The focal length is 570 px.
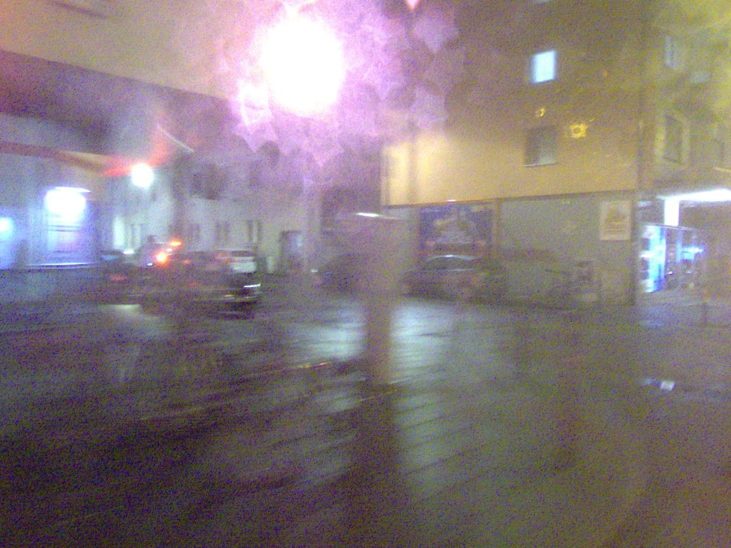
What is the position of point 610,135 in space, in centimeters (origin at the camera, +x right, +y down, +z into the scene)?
(778, -430, 1899)

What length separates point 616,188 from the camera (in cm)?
1896

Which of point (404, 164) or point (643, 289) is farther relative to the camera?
point (404, 164)

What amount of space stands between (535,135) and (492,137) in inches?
63.1

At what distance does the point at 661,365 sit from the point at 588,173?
41.4 feet

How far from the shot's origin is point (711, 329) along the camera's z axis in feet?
41.7

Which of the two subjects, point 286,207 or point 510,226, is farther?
point 286,207

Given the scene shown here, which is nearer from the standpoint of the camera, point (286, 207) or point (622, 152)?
point (622, 152)

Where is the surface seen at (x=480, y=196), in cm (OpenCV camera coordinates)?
(434, -289, 2212)

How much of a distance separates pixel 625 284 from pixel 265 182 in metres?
21.9

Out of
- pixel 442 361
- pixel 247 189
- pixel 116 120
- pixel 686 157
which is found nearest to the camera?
pixel 116 120

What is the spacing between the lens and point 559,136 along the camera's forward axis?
20.2 metres

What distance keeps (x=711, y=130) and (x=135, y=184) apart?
144ft

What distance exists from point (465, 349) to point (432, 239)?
15.4 metres

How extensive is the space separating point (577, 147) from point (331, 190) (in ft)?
47.5

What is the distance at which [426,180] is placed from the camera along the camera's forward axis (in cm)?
2407

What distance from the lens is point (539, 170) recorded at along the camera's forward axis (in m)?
20.7

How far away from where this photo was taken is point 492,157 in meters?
21.9

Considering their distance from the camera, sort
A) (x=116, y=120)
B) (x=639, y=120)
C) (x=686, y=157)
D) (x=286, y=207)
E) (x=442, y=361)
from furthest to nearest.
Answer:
(x=286, y=207), (x=442, y=361), (x=686, y=157), (x=639, y=120), (x=116, y=120)

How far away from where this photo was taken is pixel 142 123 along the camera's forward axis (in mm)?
8939

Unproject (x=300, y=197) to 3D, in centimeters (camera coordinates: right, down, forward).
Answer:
(-372, -419, 3175)

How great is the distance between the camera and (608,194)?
62.9 feet

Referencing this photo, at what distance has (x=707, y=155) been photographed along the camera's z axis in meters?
22.2
